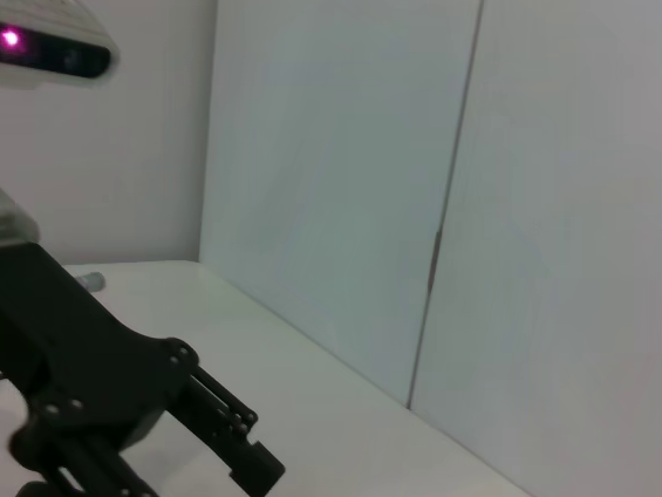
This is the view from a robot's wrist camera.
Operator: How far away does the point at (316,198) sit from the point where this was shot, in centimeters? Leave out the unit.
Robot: 63.6
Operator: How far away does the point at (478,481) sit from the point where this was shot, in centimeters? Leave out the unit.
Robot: 47.3
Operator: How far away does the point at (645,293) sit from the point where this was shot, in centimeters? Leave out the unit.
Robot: 38.4
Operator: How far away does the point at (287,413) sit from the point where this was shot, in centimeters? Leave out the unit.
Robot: 53.1
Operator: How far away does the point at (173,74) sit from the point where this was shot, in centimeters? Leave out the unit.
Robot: 77.3
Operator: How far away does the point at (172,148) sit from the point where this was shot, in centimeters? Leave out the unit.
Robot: 80.0
